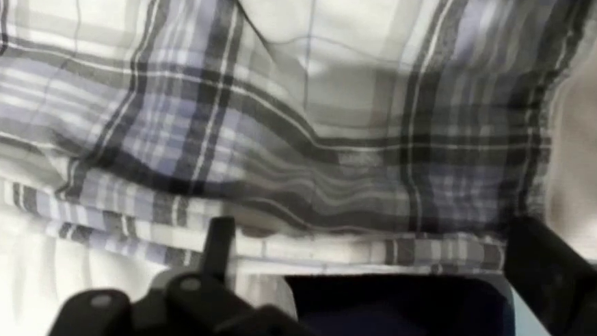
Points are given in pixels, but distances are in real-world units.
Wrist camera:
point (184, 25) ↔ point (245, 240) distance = 9.9 centimetres
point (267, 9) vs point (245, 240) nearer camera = point (245, 240)
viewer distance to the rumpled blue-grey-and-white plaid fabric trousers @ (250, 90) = 20.8 centimetres
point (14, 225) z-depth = 20.4 centimetres
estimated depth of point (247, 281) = 19.3 centimetres
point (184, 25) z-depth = 21.7 centimetres
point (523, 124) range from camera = 22.5 centimetres
